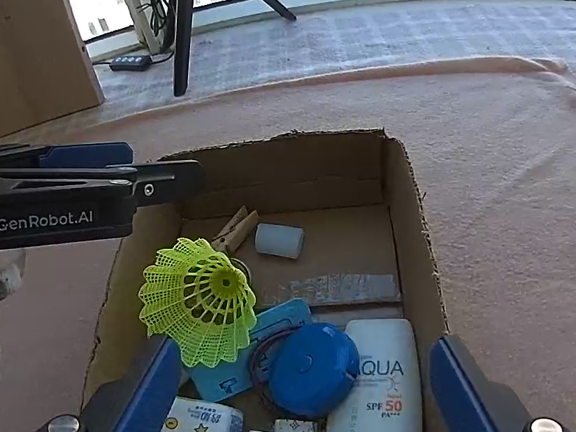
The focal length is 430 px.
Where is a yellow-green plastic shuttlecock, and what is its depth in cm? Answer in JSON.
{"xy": [198, 299], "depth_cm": 20.9}
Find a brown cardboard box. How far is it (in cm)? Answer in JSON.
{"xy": [349, 189], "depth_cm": 29.4}
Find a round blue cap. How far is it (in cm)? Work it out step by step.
Location: (314, 369)
Edge pixels: (287, 411), (339, 330)
Size in the image = √((339 - 287)² + (411 - 330)²) = 96 px
Actual size ≈ 4.9 cm
Depth = focal length × actual size / size in the image = 430 × 4.9 / 96 = 21.9 cm
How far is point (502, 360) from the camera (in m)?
0.224
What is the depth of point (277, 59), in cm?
46.4
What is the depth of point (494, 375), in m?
0.220
